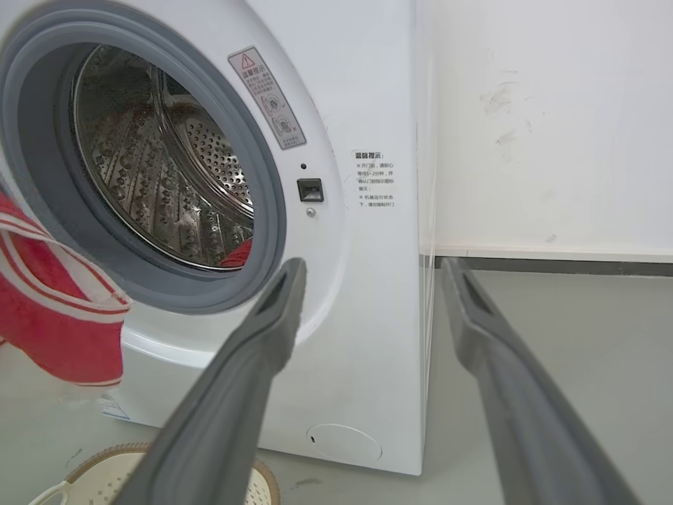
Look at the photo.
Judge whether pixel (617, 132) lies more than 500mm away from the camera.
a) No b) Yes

b) Yes

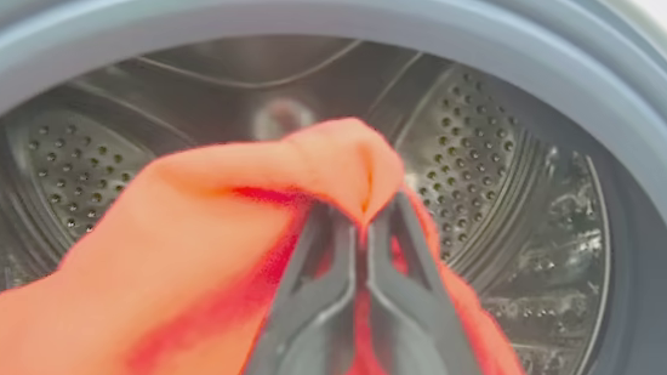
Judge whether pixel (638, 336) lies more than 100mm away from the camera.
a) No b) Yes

b) Yes

